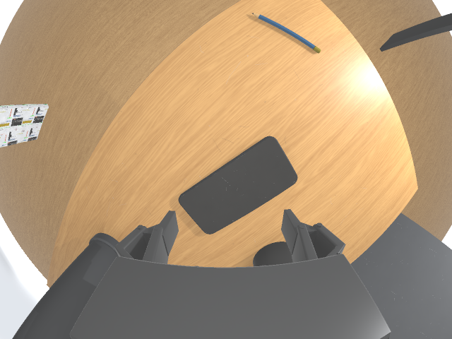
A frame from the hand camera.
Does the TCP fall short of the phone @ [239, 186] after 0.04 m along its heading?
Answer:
yes
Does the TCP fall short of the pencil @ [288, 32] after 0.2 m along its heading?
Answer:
no
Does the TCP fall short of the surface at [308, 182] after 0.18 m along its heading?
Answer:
no
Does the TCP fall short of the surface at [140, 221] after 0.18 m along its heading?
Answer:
no
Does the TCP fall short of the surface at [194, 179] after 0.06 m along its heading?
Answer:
yes
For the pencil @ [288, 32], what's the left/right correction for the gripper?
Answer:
Maybe 3.1 in to the right.
